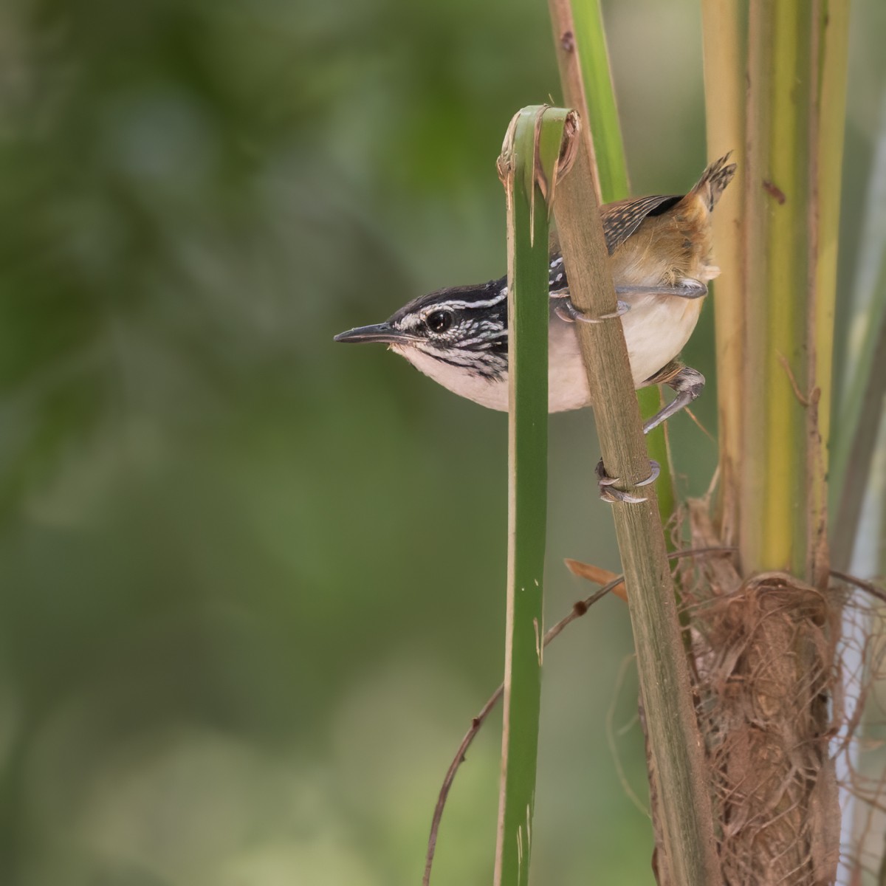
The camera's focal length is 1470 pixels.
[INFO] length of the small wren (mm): 100
